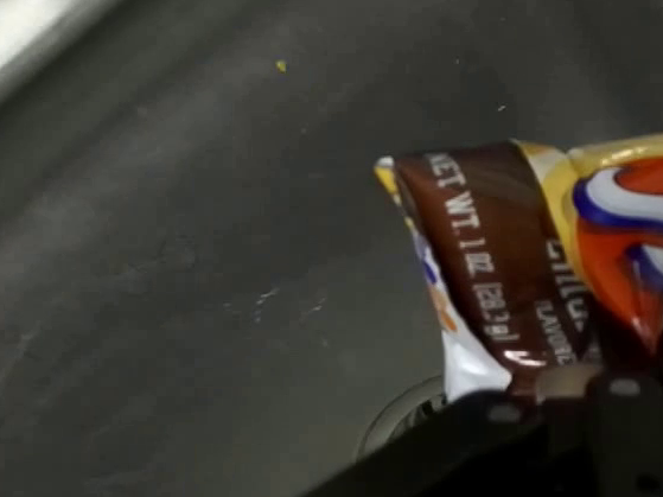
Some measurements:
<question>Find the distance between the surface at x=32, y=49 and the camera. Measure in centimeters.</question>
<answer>Its depth is about 21.7 centimeters.</answer>
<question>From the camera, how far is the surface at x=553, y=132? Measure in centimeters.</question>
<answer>The depth is 36.4 centimeters.</answer>
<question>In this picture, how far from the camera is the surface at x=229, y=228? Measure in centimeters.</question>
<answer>Approximately 37.5 centimeters.</answer>
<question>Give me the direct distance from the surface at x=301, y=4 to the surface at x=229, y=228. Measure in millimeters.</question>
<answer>It's about 99 millimeters.</answer>
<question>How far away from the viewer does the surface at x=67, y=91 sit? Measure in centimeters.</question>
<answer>It's roughly 34.2 centimeters from the lens.</answer>
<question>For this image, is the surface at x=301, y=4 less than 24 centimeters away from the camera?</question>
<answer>no</answer>
